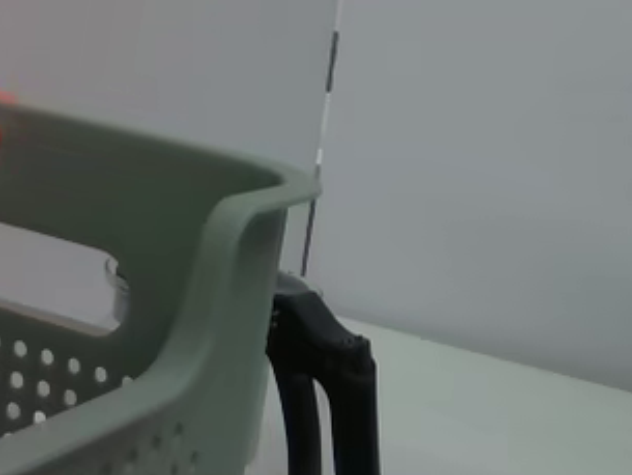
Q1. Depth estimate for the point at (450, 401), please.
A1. 0.771 m

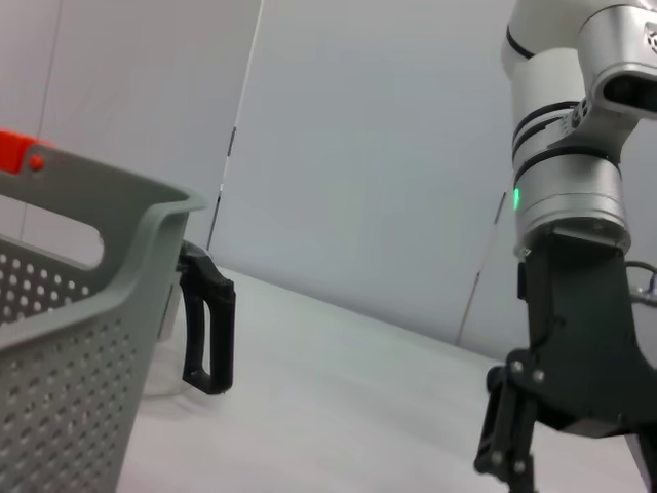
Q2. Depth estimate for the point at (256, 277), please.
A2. 0.917 m

